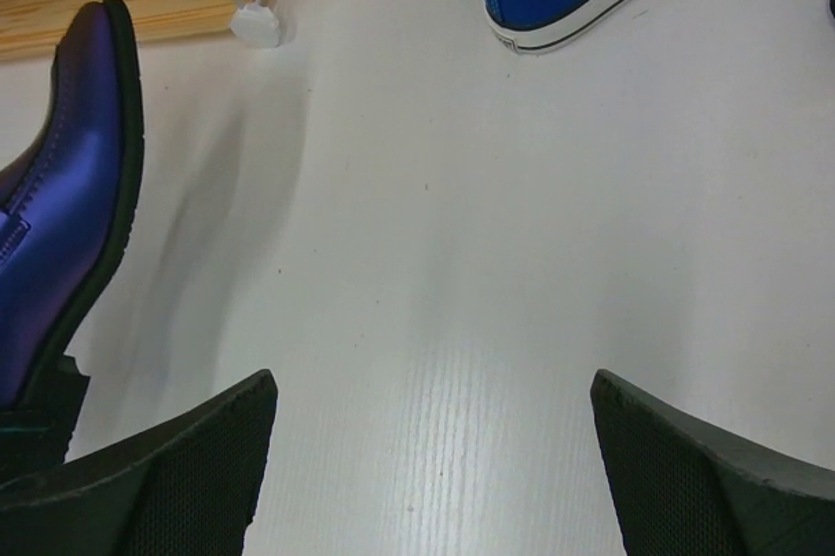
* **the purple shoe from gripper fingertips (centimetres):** 25
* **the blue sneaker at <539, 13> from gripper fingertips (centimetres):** 26
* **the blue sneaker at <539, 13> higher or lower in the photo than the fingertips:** higher
